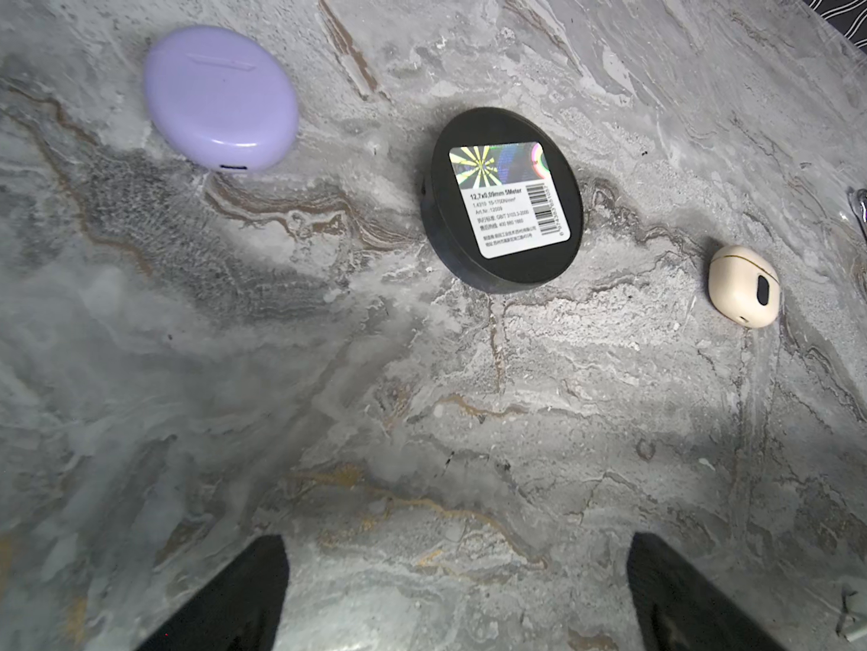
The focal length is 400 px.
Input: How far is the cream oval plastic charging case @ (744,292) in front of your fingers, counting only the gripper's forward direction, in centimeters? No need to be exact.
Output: The cream oval plastic charging case @ (744,292): 18 cm.
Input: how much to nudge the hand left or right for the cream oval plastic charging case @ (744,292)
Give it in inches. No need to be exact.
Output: Should be 7 in to the right.
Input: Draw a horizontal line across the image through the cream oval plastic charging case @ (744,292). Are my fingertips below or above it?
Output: In the image, the fingertips are below the cream oval plastic charging case @ (744,292).
